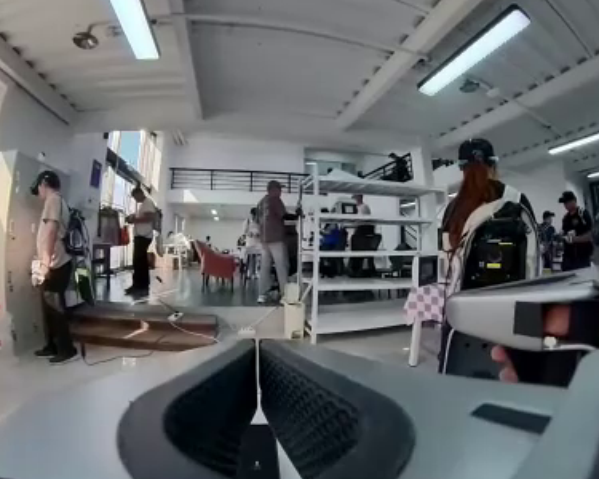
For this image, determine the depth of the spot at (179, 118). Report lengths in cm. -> 267.1 centimetres
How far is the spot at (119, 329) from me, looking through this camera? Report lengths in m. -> 2.106 metres
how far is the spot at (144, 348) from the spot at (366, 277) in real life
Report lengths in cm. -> 307.4 centimetres
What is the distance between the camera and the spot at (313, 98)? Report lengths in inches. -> 109.0 inches
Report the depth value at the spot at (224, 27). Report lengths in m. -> 1.530 metres
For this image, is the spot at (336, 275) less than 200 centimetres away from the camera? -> No
